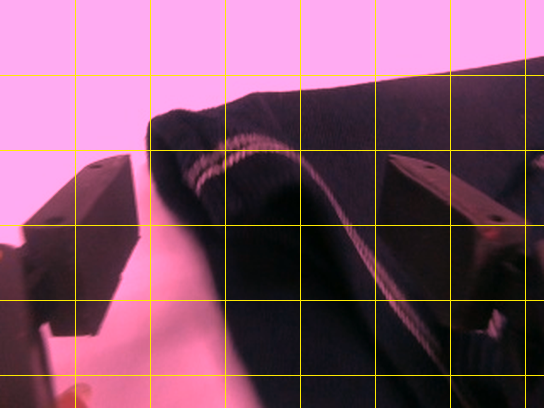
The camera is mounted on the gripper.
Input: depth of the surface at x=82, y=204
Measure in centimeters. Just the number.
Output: 7.5
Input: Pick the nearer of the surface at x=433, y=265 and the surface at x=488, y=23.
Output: surface at x=433, y=265
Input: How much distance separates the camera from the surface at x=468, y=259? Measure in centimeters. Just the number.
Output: 7.9
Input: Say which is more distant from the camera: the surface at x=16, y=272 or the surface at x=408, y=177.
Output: surface at x=408, y=177
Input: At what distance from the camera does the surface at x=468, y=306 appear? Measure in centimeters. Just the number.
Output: 7.9
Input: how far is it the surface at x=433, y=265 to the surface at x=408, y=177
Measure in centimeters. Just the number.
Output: 2.3
